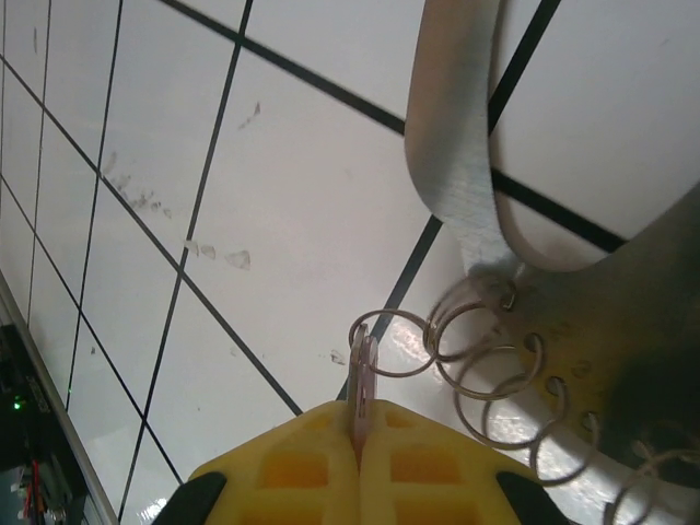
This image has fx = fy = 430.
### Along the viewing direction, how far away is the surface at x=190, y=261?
It's 18.6 cm away.

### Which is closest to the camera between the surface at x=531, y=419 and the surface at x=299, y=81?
Going with the surface at x=531, y=419.

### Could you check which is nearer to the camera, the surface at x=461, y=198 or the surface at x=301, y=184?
Pretty sure it's the surface at x=461, y=198.

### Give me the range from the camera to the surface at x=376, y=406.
8.6 cm or so.

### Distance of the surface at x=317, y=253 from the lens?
The camera is 13.6 cm from the surface at x=317, y=253.

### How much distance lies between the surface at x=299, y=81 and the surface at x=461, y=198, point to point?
Straight line: 6.7 cm.

